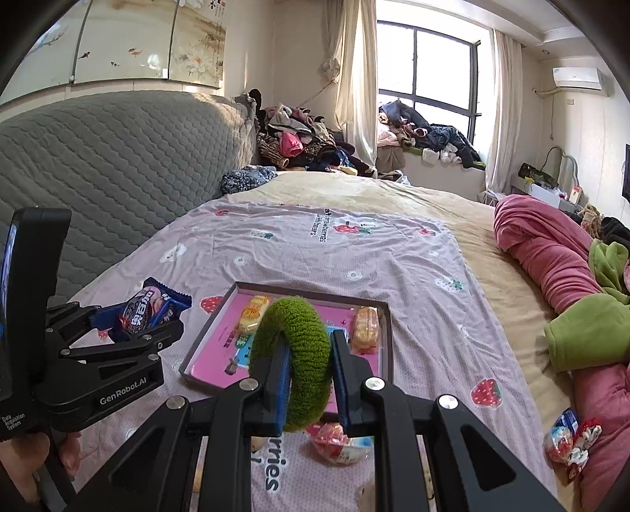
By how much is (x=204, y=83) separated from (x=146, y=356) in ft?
5.670

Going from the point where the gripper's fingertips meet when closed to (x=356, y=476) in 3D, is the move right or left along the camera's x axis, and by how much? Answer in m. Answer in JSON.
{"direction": "right", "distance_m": 0.051}

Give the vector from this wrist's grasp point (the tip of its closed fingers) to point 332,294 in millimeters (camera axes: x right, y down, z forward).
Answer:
(37, -1, 322)

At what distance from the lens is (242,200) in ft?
3.298

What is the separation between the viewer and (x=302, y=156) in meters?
1.647

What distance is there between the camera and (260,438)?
0.793ft

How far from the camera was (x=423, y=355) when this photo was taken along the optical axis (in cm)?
36.0

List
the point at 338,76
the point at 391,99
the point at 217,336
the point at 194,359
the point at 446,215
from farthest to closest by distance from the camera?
the point at 391,99 > the point at 338,76 > the point at 446,215 > the point at 217,336 > the point at 194,359

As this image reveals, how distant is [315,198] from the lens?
1044 millimetres

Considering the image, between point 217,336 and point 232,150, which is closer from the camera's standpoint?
point 217,336

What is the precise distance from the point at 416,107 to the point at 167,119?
3057 mm

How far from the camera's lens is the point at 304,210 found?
2.804 ft

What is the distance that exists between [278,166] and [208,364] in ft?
5.109

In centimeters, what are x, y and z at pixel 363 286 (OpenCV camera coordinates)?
(10.8, 2.2, 50.4)

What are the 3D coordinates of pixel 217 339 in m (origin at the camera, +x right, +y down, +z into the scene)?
(-0.165, 0.110, 0.385)

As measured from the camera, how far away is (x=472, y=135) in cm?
239.4

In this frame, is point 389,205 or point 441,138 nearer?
point 389,205

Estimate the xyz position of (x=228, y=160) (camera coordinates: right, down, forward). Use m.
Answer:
(-0.467, -0.637, 1.173)

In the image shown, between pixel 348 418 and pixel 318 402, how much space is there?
0.116 ft

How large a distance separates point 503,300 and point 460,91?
11.204ft

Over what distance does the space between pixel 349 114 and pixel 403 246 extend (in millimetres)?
2045

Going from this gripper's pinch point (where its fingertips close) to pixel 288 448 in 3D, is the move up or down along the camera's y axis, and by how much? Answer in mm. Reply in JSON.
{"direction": "down", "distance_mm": 178}

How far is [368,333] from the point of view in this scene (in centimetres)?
37.0

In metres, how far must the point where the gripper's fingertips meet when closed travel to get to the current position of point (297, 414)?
0.043

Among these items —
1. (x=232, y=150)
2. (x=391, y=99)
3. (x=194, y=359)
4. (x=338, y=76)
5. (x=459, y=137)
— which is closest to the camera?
(x=194, y=359)

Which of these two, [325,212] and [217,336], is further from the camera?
[325,212]

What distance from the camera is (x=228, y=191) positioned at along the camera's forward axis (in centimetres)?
116.3
